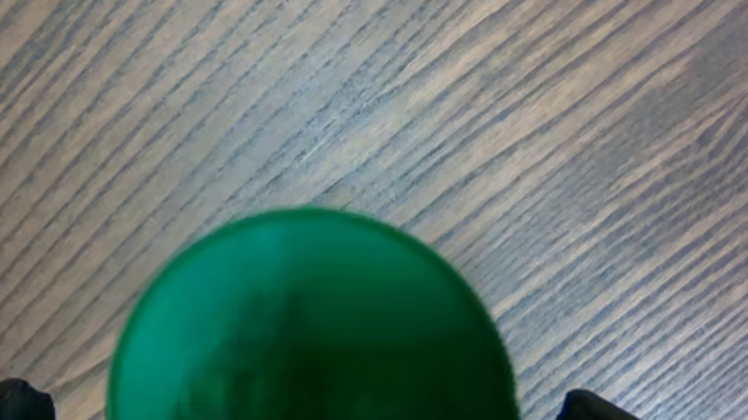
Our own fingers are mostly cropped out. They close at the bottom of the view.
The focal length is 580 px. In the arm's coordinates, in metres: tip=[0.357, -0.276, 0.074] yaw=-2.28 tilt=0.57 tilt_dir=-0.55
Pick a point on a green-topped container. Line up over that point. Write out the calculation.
Green-topped container: pixel (312, 408)
Spot straight below the gripper: (291, 416)
Error right in the picture ≈ 0.004 m
Error up in the picture ≈ 0.002 m
Picture right, in the arm's axes = (cos(yaw), sin(yaw)) = (cos(-2.28), sin(-2.28)) = (-0.651, -0.759)
Picture up, in the arm's axes = (-sin(yaw), cos(yaw)) = (0.759, -0.651)
Move = error right × picture right + error up × picture up = 0.004 × (-0.651, -0.759) + 0.002 × (0.759, -0.651) = (-0.001, -0.004) m
New position = tip + move = (0.357, -0.276) + (-0.001, -0.004) = (0.356, -0.280) m
Distance to move = √((-0.001)² + (-0.004)²) = 0.004 m
Lined up before moving (within 0.02 m)? 0.004 < 0.02, so yes
